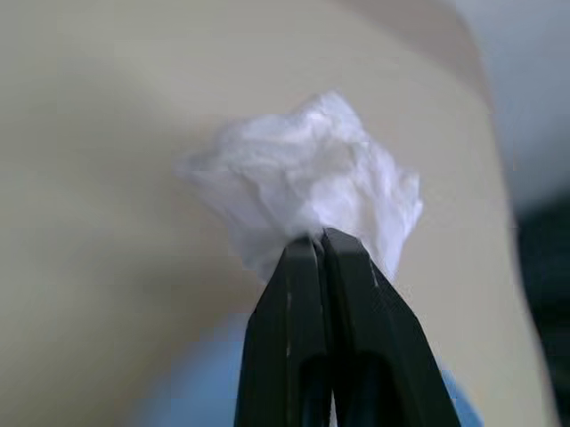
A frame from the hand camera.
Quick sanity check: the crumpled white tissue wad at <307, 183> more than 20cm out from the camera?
no
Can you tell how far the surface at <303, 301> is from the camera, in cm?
About 6.5cm from the camera.
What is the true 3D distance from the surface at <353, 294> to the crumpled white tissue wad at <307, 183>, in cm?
Somewhere around 4.6cm.
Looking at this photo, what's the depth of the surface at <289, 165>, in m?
Roughly 0.108m.
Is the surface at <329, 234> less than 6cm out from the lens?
no
